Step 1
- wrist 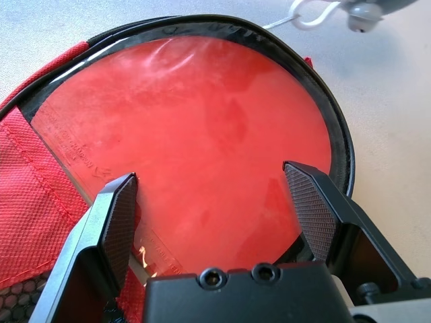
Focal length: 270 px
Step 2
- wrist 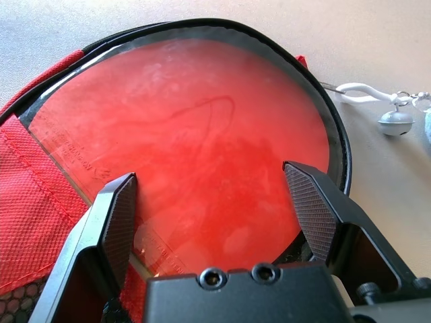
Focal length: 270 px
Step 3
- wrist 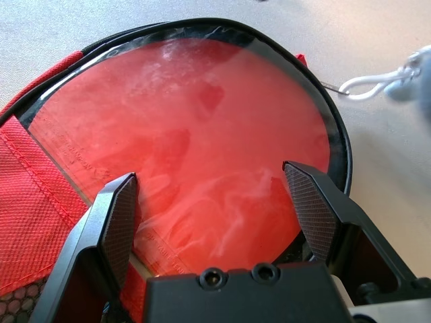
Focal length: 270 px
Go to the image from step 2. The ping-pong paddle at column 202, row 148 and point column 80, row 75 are 8 cm apart.
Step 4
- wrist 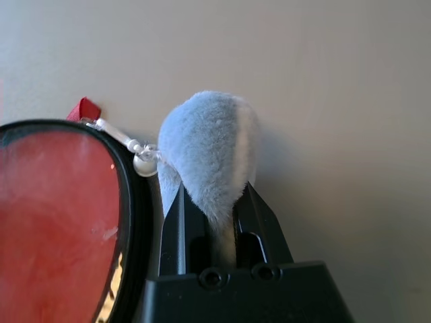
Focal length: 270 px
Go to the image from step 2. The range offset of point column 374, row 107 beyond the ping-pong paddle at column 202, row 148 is 5 cm.
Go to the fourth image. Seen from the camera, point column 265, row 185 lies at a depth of 19 cm.
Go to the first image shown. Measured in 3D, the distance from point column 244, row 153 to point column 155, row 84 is 7 cm.
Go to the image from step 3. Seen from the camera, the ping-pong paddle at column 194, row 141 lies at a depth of 14 cm.
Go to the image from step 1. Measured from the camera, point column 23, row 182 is 11 cm away.
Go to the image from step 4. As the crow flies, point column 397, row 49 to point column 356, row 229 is 14 cm.
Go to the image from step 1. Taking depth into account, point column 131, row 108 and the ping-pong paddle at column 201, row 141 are 4 cm apart.
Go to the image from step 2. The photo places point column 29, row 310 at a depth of 9 cm.
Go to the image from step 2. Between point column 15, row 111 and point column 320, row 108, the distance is 17 cm.
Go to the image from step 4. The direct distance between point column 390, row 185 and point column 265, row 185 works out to 8 cm.
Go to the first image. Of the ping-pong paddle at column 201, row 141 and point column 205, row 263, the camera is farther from the ping-pong paddle at column 201, row 141.
